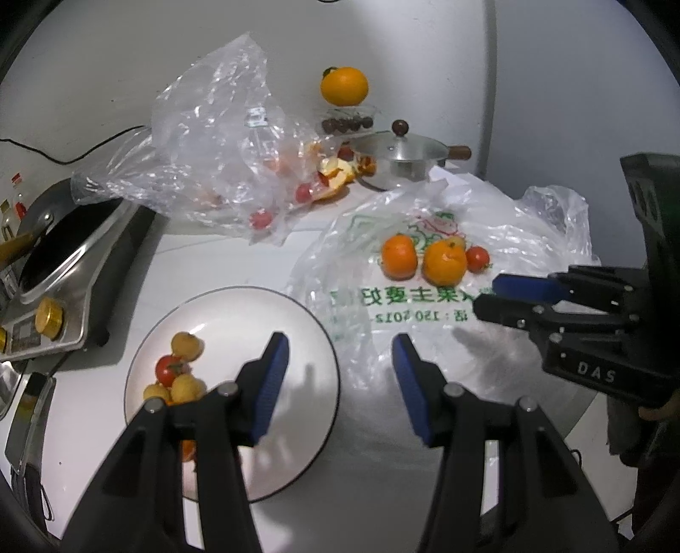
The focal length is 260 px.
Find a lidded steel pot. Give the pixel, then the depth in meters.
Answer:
[400, 158], 0.362 meters

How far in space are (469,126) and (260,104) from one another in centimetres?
72.0

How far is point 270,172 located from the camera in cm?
30.7

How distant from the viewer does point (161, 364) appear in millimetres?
162

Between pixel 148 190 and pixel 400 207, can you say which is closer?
pixel 400 207

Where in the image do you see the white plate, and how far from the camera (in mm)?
(255, 323), 211 mm

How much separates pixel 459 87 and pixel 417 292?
74.3 cm

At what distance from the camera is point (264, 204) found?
0.316 metres

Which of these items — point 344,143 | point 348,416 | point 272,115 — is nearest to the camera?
point 348,416

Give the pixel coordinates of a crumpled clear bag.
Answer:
[213, 141]

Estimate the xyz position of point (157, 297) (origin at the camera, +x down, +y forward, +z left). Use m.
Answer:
(0.027, 0.261, 0.219)

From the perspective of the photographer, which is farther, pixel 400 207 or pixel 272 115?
pixel 272 115

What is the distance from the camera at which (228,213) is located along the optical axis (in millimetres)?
321

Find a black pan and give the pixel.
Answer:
(64, 238)

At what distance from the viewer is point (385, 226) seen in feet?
0.857

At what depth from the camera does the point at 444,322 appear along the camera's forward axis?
215 millimetres

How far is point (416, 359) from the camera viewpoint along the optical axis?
0.097m

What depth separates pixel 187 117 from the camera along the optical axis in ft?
0.722

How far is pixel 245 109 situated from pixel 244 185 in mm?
108

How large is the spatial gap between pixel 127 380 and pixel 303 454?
15.6 cm

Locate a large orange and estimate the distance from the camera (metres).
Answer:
(344, 85), 0.405 metres

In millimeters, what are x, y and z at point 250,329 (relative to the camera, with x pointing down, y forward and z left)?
(46, 211, 75)

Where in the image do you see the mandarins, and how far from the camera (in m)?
(398, 256), 0.238 m
